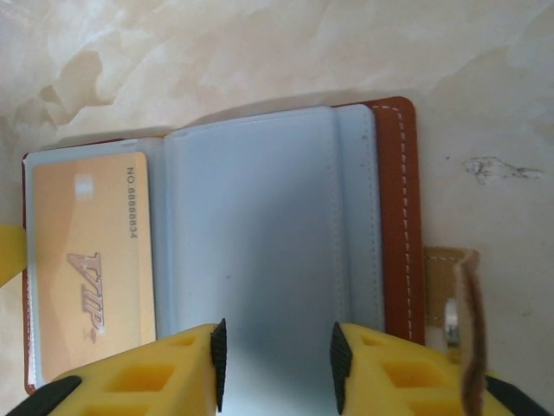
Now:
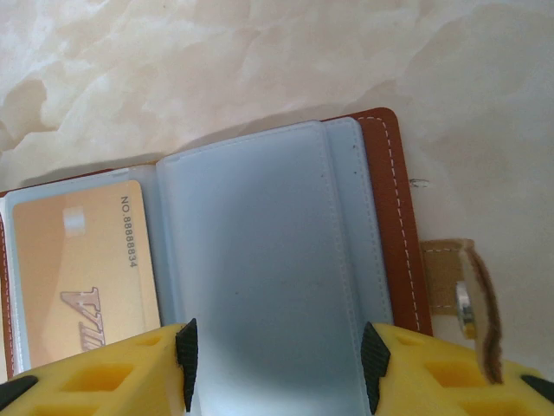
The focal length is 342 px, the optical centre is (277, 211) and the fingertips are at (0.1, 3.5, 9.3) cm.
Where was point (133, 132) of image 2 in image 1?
[191, 107]
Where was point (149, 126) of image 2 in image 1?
[209, 102]
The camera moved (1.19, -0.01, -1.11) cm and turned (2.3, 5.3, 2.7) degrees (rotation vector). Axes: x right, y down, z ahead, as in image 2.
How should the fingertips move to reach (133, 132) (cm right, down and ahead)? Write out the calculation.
In image 1: (191, 107)
Lens distortion: small
With the camera's turn undone = (191, 107) rotated by (-2.3, -5.3, -2.7) degrees = (153, 124)
Shift in x = 153 - 133 = 20 px
Pixels from centre = 153 - 277 = -124 px
Depth = (focal length × move right - pixels from centre × move ahead) / shift = (342 × 1.19 - (-124) × (-1.11)) / 20 = (406.98 - 137.64) / 20 = 269.34 / 20 = 13.5 cm
Right of the camera = (x - centre x) × depth / focal length = (133 - 277) × 13.5 / 342 = -5.7 cm
Down from the camera = (y - centre y) × depth / focal length = (132 - 211) × 13.5 / 342 = -3.1 cm
From the fingertips = (right, down, depth) - fingertips = (-5.7, -3.1, 13.5) - (0.1, 3.5, 9.3) = (-5.8, -6.6, 4.2) cm
Between the fingers? no
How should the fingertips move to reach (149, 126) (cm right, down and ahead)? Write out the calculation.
In image 1: (209, 102)
Lens distortion: small
With the camera's turn undone = (209, 102) rotated by (-2.3, -5.3, -2.7) degrees = (172, 119)
Shift in x = 172 - 149 = 23 px
Pixels from centre = 172 - 277 = -105 px
Depth = (focal length × move right - pixels from centre × move ahead) / shift = (342 × 1.19 - (-105) × (-1.11)) / 23 = (406.98 - 116.55) / 23 = 290.43 / 23 = 12.6 cm
Right of the camera = (x - centre x) × depth / focal length = (149 - 277) × 12.6 / 342 = -4.7 cm
Down from the camera = (y - centre y) × depth / focal length = (126 - 211) × 12.6 / 342 = -3.1 cm
From the fingertips = (right, down, depth) - fingertips = (-4.7, -3.1, 12.6) - (0.1, 3.5, 9.3) = (-4.8, -6.6, 3.3) cm
Between the fingers? no
